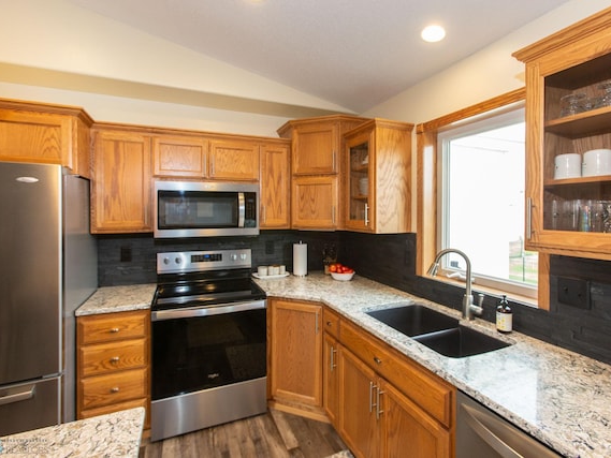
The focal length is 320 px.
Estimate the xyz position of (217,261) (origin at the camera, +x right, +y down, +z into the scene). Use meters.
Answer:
(-0.75, 0.28, 2.82)

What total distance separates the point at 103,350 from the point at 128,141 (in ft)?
4.66

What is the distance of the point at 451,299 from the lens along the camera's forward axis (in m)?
1.94

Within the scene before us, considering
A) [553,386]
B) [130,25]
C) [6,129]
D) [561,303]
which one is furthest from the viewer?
[130,25]

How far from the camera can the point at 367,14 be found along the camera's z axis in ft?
5.50

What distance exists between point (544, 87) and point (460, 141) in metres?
0.93

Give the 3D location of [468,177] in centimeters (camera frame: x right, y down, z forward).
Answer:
(108, -34, 209)

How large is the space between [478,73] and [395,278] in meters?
1.46

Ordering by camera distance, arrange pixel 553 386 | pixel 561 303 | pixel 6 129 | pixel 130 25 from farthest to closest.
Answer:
pixel 130 25 > pixel 6 129 > pixel 561 303 > pixel 553 386

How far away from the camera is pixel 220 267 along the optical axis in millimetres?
2829

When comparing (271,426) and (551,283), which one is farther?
(271,426)

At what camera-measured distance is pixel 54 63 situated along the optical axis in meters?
2.13

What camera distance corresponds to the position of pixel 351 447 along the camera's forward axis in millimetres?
1876

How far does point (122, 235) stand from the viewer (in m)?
2.63

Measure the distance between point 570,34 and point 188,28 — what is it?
2.11 metres

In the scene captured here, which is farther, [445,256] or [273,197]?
[273,197]

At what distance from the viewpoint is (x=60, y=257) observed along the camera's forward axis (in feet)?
5.93

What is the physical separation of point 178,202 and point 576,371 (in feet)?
8.09

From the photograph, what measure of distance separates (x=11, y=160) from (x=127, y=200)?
64 centimetres

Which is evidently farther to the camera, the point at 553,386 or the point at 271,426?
the point at 271,426

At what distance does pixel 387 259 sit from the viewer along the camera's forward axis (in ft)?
8.43

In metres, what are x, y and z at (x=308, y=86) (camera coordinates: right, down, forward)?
(0.03, -1.17, 2.66)

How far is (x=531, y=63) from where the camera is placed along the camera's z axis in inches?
47.7
